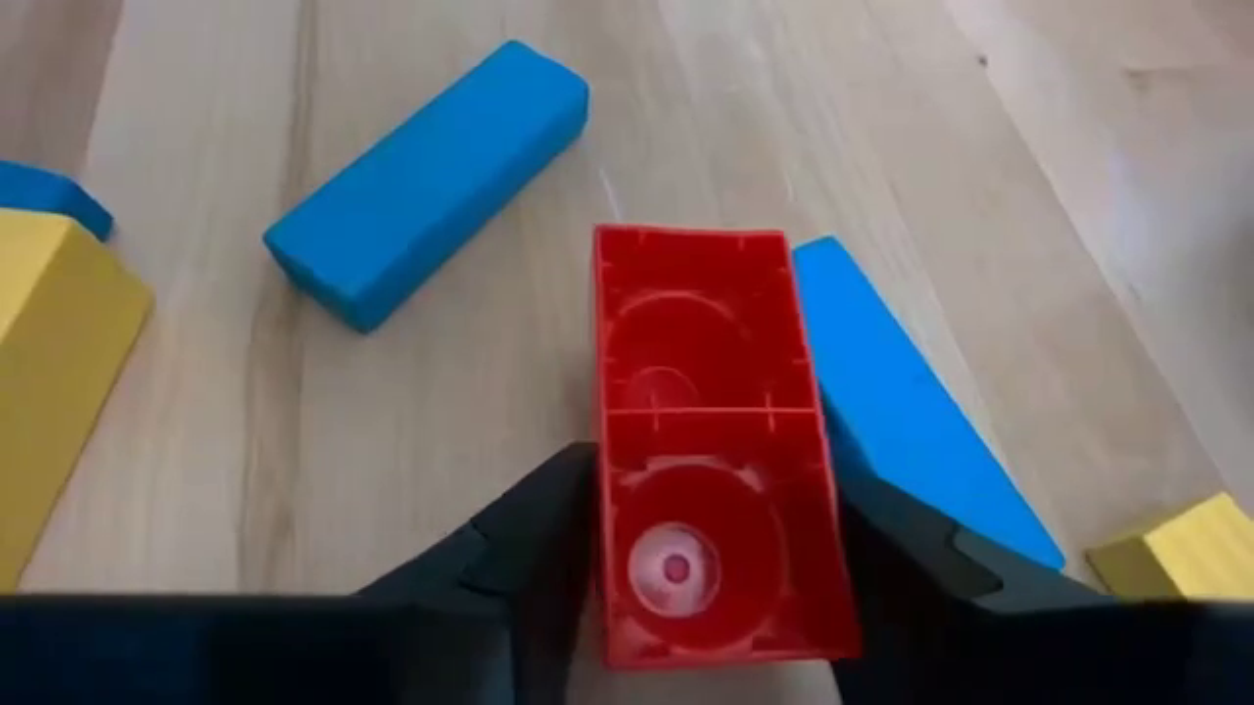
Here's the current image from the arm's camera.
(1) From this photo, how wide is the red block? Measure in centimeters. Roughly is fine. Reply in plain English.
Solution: Measured across, the red block comes to 3 centimeters.
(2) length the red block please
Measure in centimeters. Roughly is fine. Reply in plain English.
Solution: The true length of the red block, not its pixel size, is 6 centimeters.
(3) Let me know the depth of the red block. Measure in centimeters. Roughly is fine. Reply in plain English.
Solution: In camera coordinates, the red block has a depth of 9 centimeters.
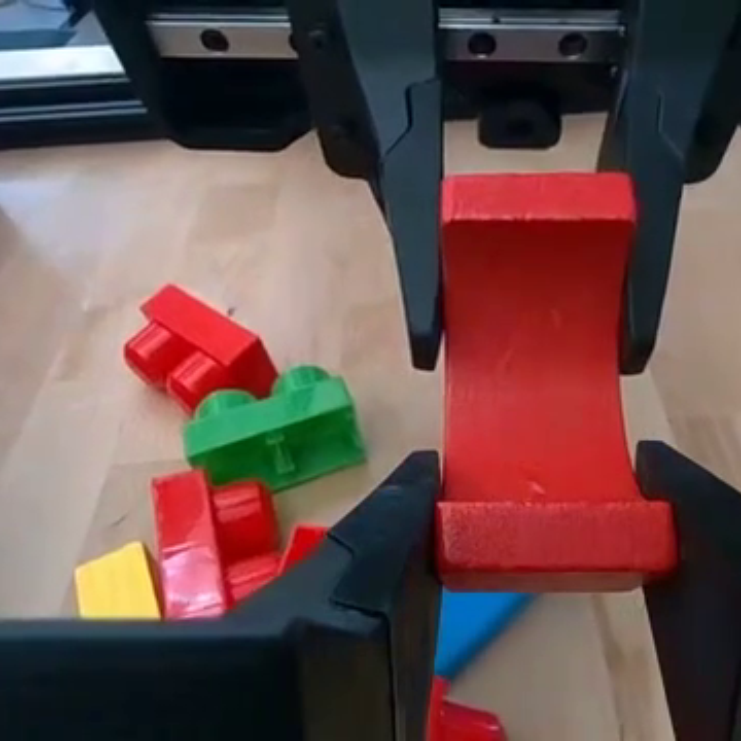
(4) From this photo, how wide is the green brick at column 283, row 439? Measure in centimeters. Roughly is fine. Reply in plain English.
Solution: Measured across, the green brick at column 283, row 439 comes to 4 centimeters.
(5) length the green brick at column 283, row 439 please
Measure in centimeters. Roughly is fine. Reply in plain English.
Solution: The true length of the green brick at column 283, row 439, not its pixel size, is 6 centimeters.
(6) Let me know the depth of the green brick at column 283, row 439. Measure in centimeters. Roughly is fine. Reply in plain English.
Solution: In camera coordinates, the green brick at column 283, row 439 has a depth of 25 centimeters.
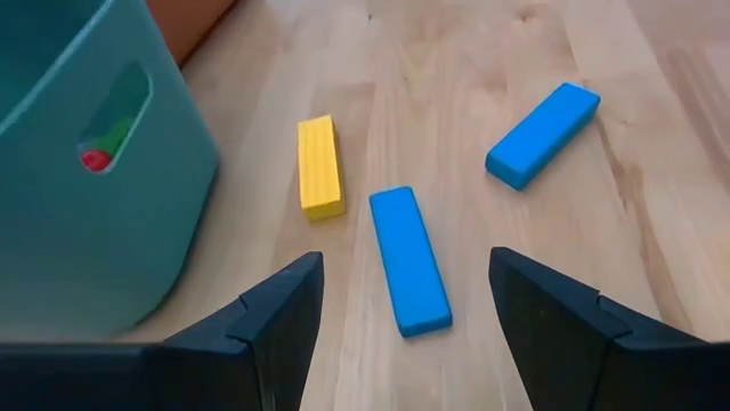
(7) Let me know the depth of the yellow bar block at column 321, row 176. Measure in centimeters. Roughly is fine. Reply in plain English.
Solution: In camera coordinates, the yellow bar block at column 321, row 176 has a depth of 22 centimeters.
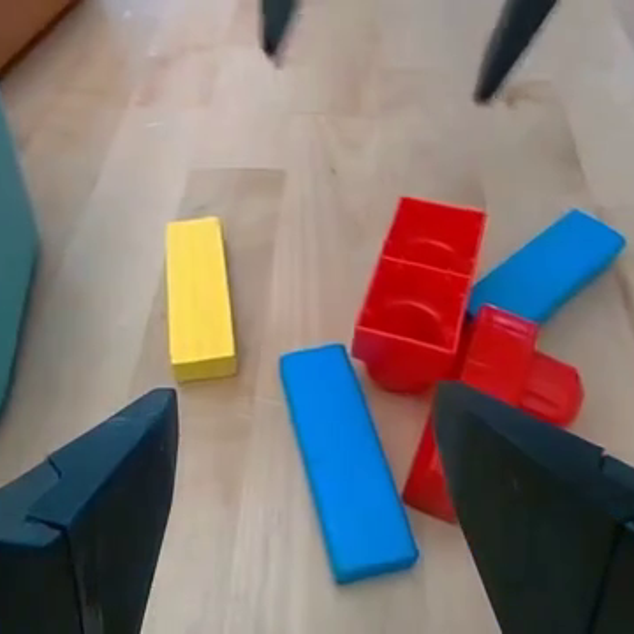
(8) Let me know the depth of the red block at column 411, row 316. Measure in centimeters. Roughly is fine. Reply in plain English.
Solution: In camera coordinates, the red block at column 411, row 316 has a depth of 19 centimeters.
